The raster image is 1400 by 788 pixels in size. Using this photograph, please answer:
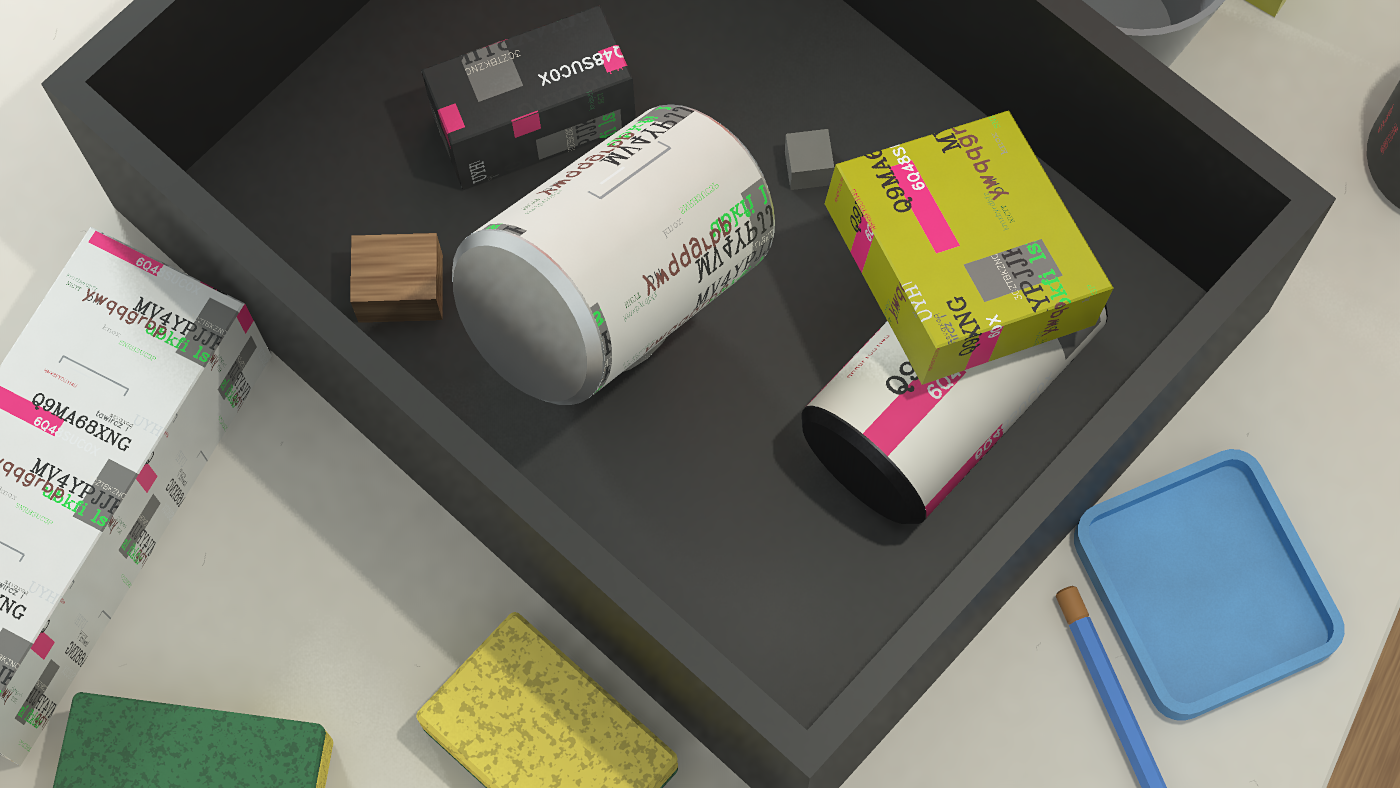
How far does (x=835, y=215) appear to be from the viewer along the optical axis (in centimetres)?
95.9

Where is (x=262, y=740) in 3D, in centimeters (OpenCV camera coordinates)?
(-17.1, 13.6, 94.8)

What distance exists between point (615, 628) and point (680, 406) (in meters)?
0.14

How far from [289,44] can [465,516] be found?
0.751 ft

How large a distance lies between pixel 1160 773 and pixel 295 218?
1.418 feet

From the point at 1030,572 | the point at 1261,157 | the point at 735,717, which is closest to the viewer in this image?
the point at 735,717

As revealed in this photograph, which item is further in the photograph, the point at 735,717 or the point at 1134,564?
the point at 1134,564

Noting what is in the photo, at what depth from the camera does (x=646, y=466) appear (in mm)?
1009

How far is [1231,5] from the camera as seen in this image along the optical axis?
3.545 feet

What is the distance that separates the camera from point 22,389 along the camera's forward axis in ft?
3.14

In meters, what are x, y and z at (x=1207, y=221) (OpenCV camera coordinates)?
(0.206, -0.070, 0.983)

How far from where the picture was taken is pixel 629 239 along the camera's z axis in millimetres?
877

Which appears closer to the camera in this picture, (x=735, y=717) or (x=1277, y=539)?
(x=735, y=717)

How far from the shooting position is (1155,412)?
935 millimetres

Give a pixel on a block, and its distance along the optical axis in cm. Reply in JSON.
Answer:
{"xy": [809, 159], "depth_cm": 103.4}

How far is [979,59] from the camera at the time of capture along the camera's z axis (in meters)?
1.02

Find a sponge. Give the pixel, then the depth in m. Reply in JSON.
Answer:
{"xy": [540, 720], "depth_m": 0.951}

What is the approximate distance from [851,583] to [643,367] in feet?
0.42

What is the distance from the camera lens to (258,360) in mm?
1016
